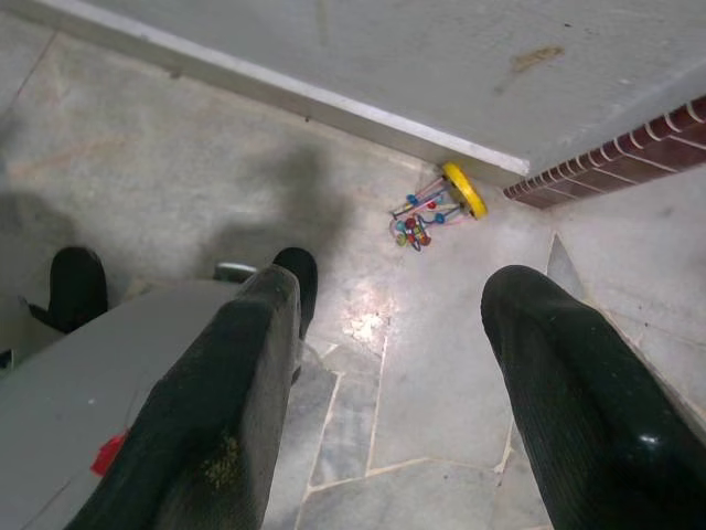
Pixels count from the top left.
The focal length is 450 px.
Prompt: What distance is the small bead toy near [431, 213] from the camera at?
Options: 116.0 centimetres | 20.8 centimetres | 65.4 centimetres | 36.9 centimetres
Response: 65.4 centimetres

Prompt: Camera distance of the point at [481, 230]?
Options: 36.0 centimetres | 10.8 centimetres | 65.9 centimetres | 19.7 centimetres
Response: 65.9 centimetres

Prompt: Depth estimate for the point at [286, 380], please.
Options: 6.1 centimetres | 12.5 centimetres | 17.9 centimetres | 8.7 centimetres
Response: 8.7 centimetres

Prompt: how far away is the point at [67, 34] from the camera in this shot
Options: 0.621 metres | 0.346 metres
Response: 0.621 metres

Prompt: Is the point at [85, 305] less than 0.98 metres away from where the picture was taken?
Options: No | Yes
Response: Yes

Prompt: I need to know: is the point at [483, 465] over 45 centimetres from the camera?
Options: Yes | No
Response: Yes

